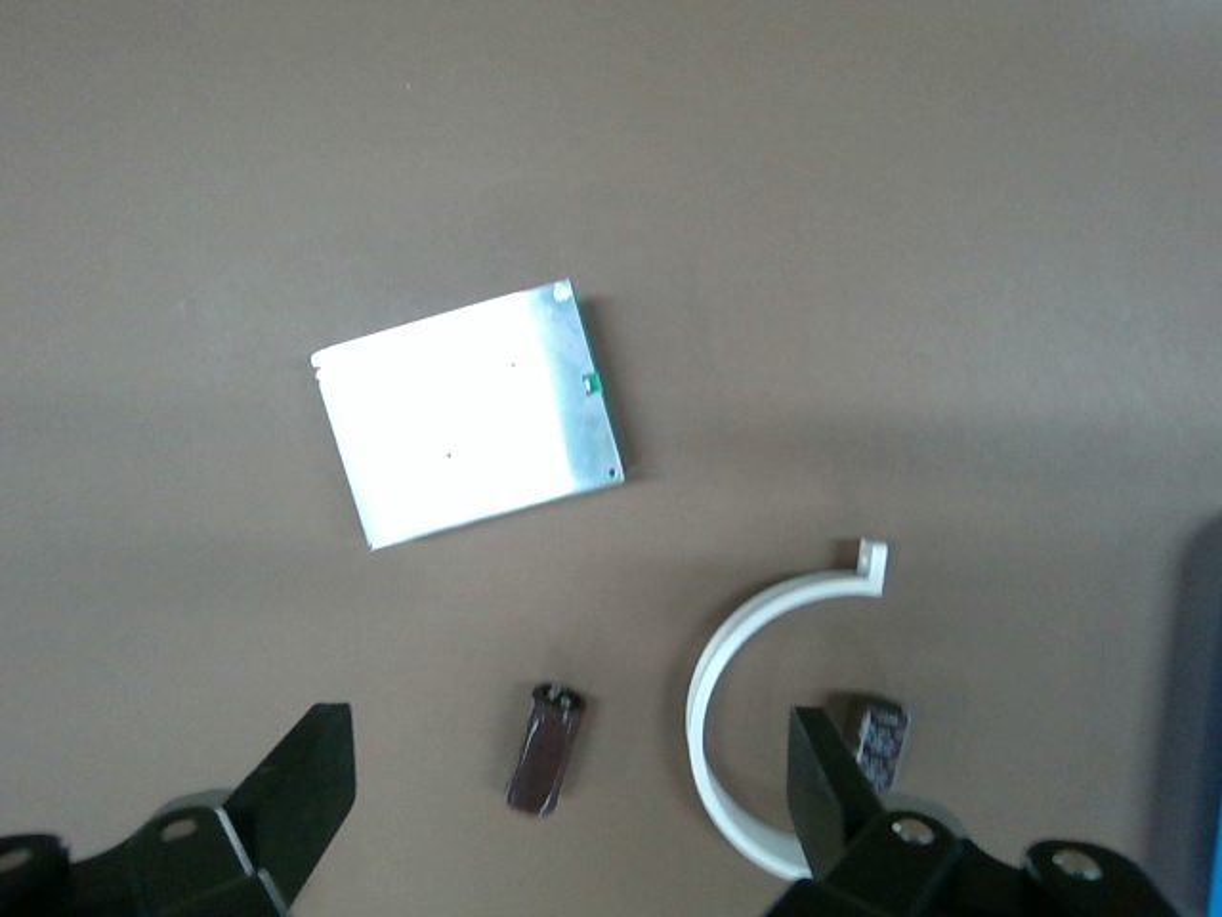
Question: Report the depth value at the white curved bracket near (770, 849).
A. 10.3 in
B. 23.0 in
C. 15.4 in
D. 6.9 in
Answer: C. 15.4 in

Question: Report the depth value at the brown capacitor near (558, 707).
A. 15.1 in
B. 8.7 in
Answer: A. 15.1 in

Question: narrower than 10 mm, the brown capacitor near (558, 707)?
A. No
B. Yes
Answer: A. No

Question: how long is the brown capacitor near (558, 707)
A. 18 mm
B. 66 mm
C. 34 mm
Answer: B. 66 mm

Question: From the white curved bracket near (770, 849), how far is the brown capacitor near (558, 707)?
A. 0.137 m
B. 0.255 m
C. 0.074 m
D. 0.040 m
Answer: A. 0.137 m

